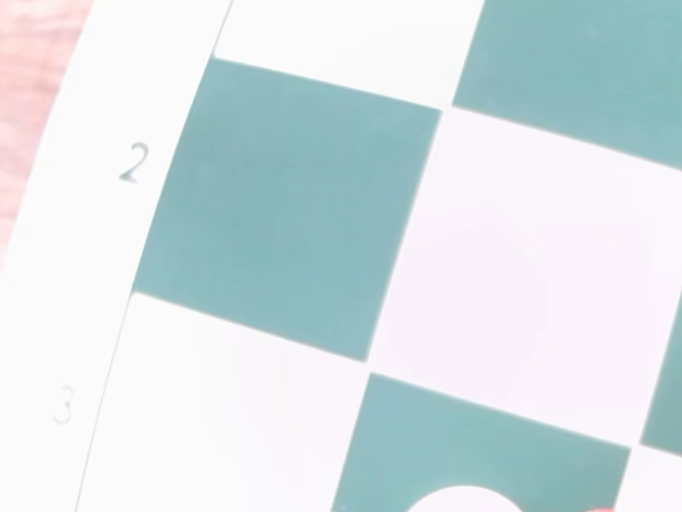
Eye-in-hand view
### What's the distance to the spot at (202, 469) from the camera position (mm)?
141

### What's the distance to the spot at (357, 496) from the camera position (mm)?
136

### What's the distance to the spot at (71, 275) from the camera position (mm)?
149

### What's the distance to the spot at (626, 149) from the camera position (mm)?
136

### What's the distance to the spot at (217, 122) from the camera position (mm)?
149

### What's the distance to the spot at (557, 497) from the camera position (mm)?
131

